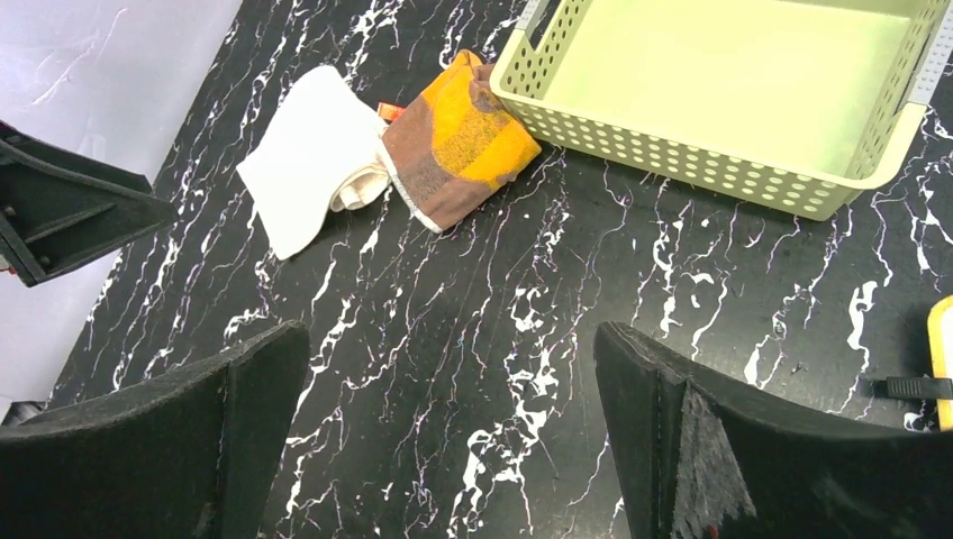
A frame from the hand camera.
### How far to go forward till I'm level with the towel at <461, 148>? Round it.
12 in

